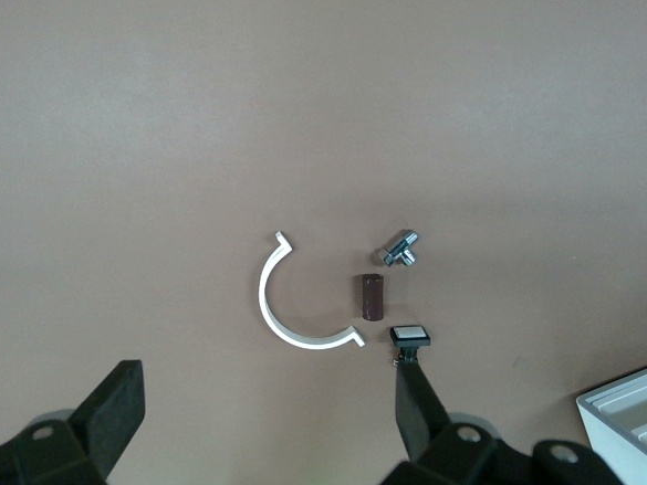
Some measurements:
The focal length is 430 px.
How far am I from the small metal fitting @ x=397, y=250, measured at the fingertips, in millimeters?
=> 448 millimeters
